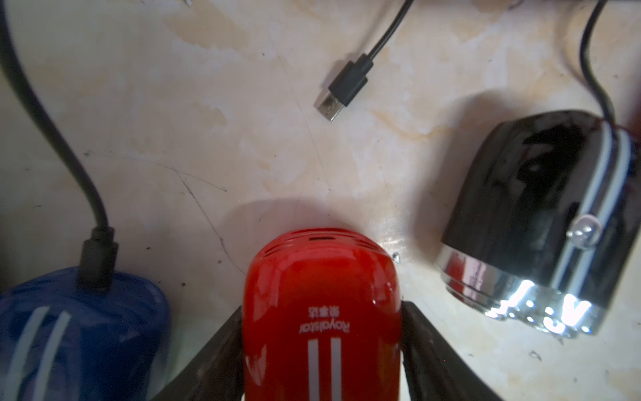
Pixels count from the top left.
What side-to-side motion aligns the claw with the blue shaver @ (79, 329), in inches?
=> left 2.8
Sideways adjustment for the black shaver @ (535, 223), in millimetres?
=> right 65
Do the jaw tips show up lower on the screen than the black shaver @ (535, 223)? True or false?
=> true
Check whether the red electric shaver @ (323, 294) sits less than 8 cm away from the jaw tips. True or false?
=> true
